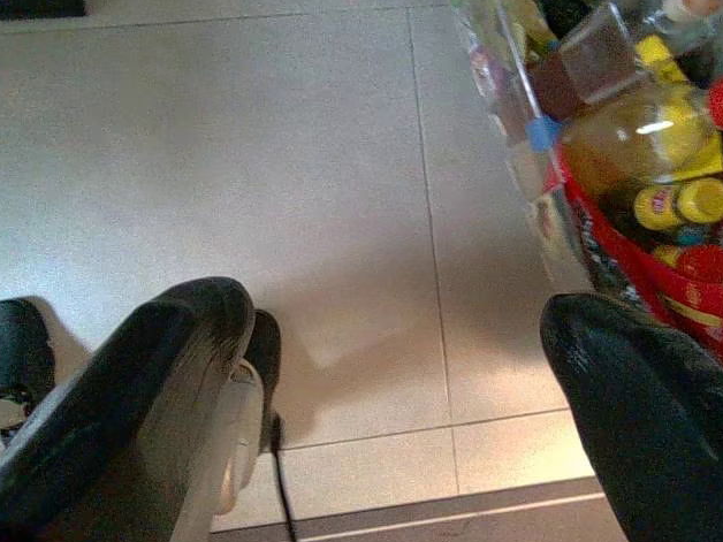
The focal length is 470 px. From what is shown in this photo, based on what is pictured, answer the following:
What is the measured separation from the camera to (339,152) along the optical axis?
627mm

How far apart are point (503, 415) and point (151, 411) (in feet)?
2.32

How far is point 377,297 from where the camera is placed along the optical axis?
0.66 metres

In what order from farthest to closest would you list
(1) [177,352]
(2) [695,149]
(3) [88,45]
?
(3) [88,45] → (2) [695,149] → (1) [177,352]

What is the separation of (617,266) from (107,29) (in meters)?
0.63

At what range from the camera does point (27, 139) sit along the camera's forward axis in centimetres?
57.8

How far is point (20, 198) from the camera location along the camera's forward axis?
587 mm

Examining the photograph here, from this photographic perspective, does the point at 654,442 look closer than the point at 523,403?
Yes

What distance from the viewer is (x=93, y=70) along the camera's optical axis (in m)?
0.58

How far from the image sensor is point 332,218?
2.091ft

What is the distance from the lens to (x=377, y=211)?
0.64m

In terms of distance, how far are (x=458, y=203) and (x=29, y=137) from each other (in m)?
0.56

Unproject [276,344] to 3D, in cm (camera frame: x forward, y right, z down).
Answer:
(62.2, -11.3, 9.8)

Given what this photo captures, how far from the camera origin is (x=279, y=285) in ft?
2.10

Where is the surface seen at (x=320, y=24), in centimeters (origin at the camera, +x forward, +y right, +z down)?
(60.8, -5.4, -32.3)

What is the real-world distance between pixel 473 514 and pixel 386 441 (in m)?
0.17

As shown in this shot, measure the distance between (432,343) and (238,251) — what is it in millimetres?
299

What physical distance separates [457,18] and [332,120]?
20.4cm

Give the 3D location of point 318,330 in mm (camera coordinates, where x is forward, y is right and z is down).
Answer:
(652, -60, 83)

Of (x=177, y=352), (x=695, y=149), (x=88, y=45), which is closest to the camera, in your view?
(x=177, y=352)

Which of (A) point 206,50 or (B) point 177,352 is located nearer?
(B) point 177,352

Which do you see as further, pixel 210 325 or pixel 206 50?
pixel 206 50

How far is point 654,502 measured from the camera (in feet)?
0.23
